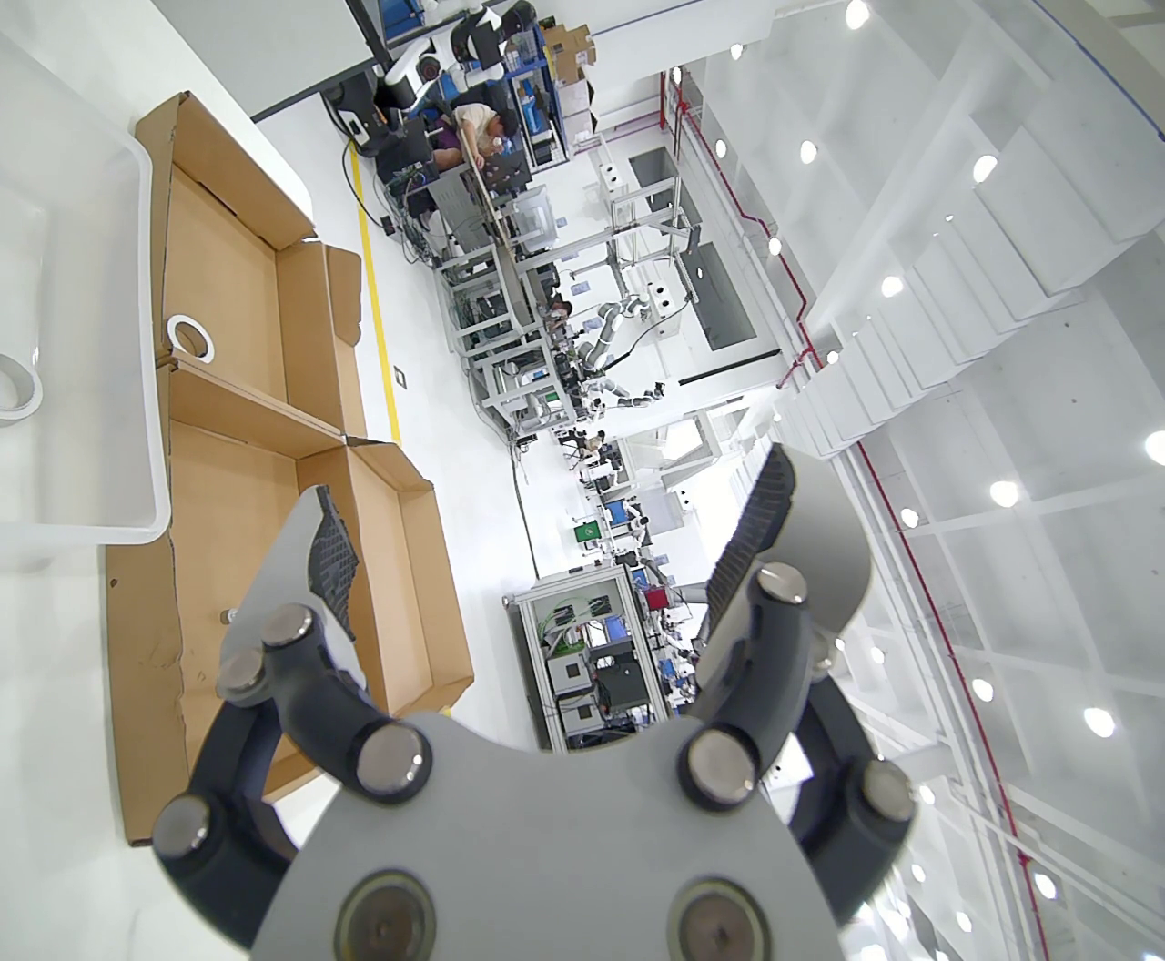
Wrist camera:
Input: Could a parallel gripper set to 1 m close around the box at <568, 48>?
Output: Yes
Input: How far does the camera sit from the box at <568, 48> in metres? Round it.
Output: 3.5 m
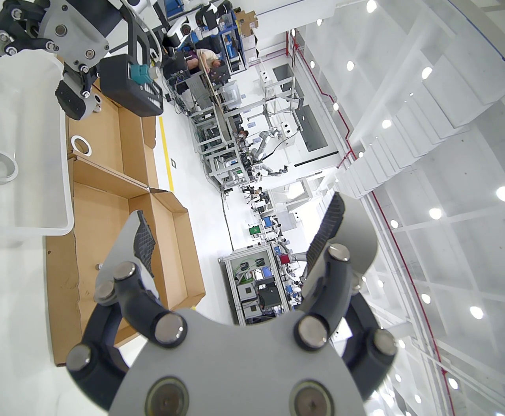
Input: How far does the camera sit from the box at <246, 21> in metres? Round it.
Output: 3.5 m
